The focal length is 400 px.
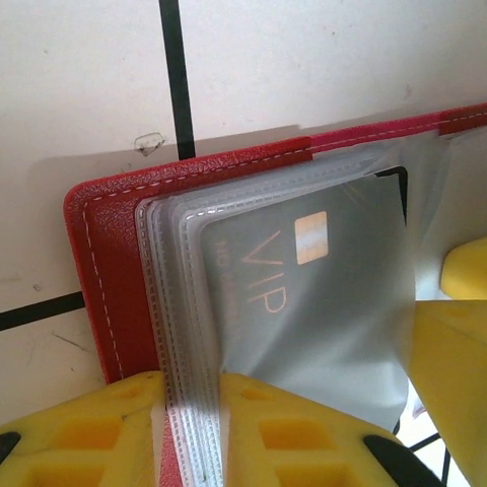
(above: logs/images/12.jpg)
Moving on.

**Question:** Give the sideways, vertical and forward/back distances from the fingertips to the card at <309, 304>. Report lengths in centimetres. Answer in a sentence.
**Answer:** Go 2.9cm right, 1.5cm up and 1.4cm forward.

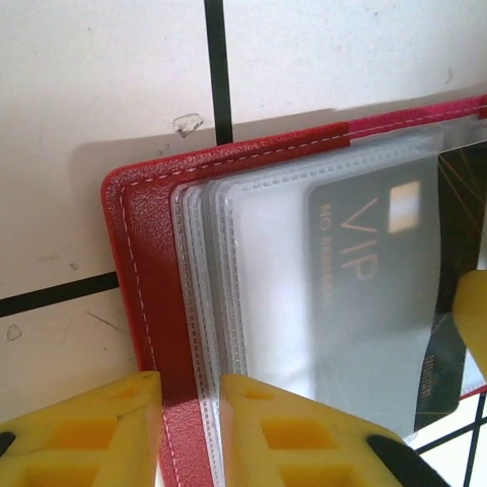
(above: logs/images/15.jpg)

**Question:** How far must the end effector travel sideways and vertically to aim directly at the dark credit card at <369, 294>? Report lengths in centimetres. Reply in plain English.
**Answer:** 4.3cm right and 1.9cm up to line up with the dark credit card at <369, 294>.

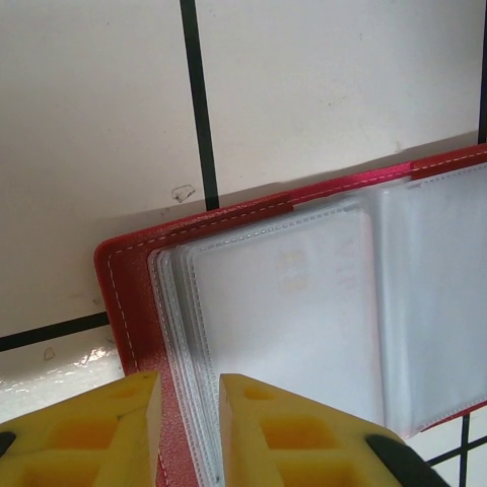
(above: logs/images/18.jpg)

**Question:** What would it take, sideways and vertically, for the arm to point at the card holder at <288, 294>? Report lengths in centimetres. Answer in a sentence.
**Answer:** I'd say 2.7cm right and 1.2cm up.

